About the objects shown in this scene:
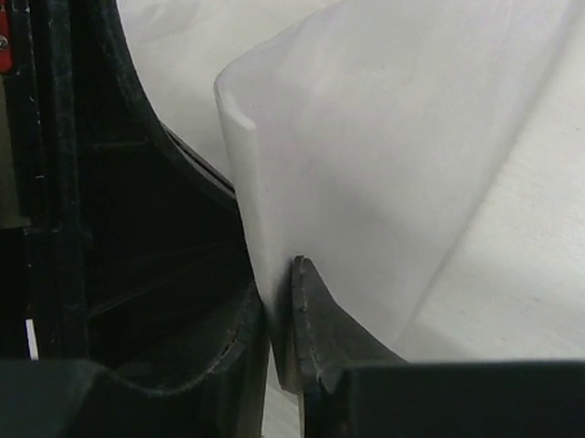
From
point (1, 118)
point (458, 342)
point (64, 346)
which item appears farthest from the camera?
point (458, 342)

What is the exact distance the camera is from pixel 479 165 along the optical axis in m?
0.159

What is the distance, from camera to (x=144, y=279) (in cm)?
13.3

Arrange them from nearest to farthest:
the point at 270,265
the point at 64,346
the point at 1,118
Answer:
the point at 1,118 < the point at 64,346 < the point at 270,265

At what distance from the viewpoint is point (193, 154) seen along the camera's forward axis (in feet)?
0.457

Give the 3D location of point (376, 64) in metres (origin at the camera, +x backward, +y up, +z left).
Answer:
(-0.149, 0.046, -0.025)

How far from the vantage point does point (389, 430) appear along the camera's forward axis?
0.102 feet

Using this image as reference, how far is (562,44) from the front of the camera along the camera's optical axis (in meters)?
0.152

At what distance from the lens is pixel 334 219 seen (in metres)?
0.160

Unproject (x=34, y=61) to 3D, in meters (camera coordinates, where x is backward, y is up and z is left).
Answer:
(-0.085, 0.026, 0.043)

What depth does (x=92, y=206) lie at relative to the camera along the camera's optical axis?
0.369ft

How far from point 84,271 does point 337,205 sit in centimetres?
7.6

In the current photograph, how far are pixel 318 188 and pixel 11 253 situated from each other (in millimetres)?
88

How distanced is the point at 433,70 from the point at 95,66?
0.095 metres

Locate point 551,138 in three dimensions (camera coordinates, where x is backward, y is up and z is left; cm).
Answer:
(-15.4, 2.5, -7.9)

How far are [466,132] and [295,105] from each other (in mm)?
54

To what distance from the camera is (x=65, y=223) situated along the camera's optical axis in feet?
0.334

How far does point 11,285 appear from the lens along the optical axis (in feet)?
0.347

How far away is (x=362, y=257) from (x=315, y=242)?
0.015m

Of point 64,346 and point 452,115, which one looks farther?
point 452,115

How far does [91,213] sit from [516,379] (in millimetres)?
100

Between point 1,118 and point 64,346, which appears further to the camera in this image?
point 64,346

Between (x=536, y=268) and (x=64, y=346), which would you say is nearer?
(x=64, y=346)
